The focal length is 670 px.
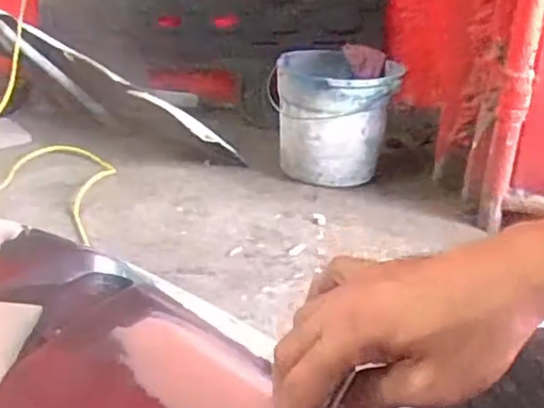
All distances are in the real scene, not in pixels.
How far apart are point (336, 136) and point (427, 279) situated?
998 millimetres

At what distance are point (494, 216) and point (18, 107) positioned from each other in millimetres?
1212

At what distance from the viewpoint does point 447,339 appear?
33.4 cm

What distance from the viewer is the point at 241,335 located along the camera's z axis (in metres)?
0.58

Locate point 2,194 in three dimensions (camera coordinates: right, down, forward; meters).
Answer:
(-0.532, -0.019, 1.325)

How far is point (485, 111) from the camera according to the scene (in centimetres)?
124.2

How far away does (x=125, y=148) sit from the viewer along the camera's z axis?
5.090 ft

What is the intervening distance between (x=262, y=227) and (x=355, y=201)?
8.72 inches

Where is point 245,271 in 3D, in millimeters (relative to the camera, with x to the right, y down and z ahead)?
(-42, 107, 1073)

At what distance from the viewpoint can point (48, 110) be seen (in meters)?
1.77

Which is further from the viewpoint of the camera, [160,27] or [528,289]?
[160,27]

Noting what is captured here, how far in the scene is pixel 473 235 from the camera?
4.046 feet

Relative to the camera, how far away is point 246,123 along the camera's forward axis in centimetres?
174.3

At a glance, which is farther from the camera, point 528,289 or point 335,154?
point 335,154

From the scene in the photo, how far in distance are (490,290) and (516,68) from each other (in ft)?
2.87

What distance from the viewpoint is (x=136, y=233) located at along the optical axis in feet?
3.83

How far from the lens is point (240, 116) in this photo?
174.1 centimetres

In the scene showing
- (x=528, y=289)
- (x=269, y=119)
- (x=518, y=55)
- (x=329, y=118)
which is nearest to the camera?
(x=528, y=289)

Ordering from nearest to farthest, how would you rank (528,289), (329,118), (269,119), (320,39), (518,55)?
(528,289) → (518,55) → (329,118) → (320,39) → (269,119)

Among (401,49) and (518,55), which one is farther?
(401,49)

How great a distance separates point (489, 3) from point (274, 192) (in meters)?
0.55

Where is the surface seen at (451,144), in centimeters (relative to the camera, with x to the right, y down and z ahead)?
(36.7, -12.2, 137.0)

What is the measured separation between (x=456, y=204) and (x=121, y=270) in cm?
91.0
